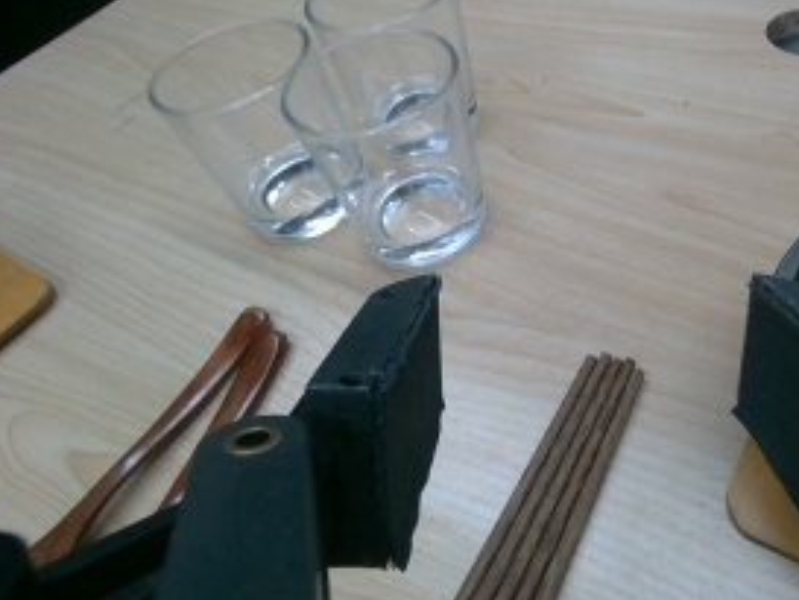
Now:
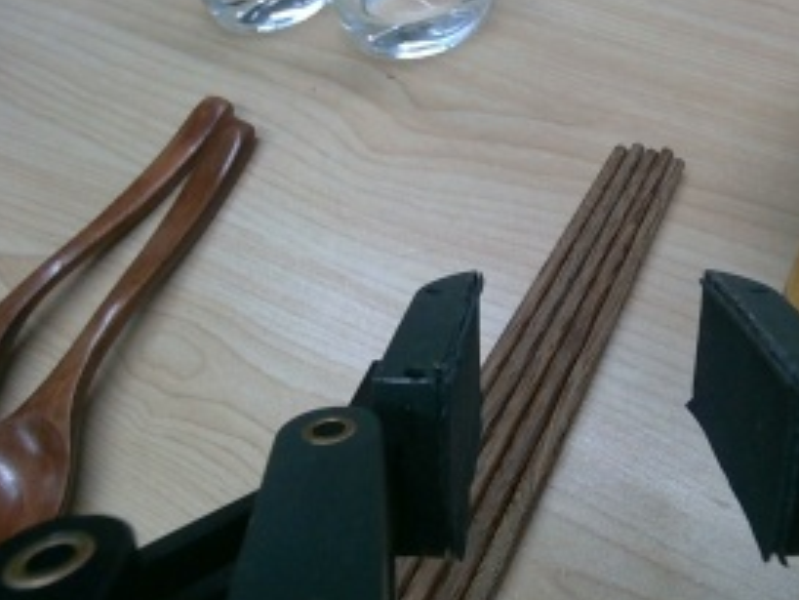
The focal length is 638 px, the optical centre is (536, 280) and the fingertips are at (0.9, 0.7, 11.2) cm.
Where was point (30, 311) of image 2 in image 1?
[101, 511]
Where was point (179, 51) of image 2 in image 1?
[226, 258]
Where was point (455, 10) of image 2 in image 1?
[457, 225]
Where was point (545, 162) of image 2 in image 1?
[529, 368]
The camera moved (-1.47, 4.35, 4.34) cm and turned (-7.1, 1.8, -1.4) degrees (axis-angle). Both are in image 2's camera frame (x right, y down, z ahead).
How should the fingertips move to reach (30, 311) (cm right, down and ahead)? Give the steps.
Match in image 1: (101, 511)
Lens distortion: small
Corrected for the turn = (101, 511) rotated by (7.1, -1.8, 1.4) degrees = (83, 418)
Parallax in y = 418 − 311 = 107 px
Pixels from centre = 418 − 280 = 138 px
Depth = (focal length × move down − pixels from centre × move ahead) / parallax = (638 × 4.35 − 138 × 4.34) / 107 = (2775.3 − 598.92) / 107 = 2176.38 / 107 = 20.3 cm
Right of the camera ≈ -16.3 cm
Down from the camera ≈ 1.0 cm
Offset = (right, down, depth) − fingertips = (-16.3, 1.0, 20.3) − (0.9, 0.7, 11.2) = (-17.2, 0.3, 9.1) cm
Would the fingertips close on that exact spot? no
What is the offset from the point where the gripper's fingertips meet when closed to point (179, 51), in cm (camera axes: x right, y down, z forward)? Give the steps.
Match in image 1: (226, 258)
Lens distortion: small
Corrected for the turn = (226, 258) rotated by (7.1, -1.8, 1.4) degrees = (198, 169)
Parallax in y = 169 − 51 = 118 px
Pixels from centre = 169 − 280 = -111 px
Depth = (focal length × move down − pixels from centre × move ahead) / parallax = (638 × 4.35 − (-111) × 4.34) / 118 = (2775.3 − (-481.74)) / 118 = 3257.04 / 118 = 27.6 cm
Right of the camera ≈ -15.6 cm
Down from the camera ≈ -10.0 cm
Offset = (right, down, depth) − fingertips = (-15.6, -10.0, 27.6) − (0.9, 0.7, 11.2) = (-16.5, -10.7, 16.4) cm
Would the fingertips close on that exact spot? no
